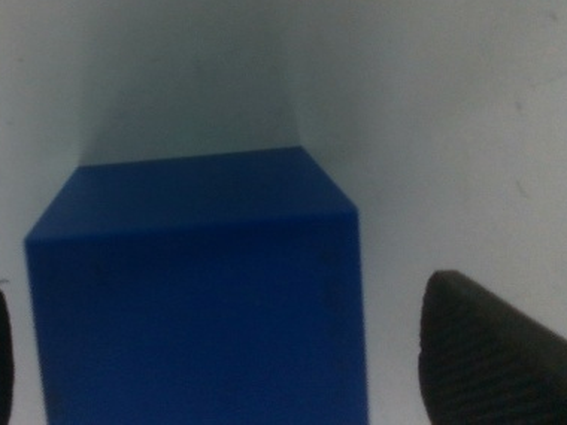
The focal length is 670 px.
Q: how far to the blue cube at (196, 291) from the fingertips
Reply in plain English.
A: Around 2 cm, I'd say.
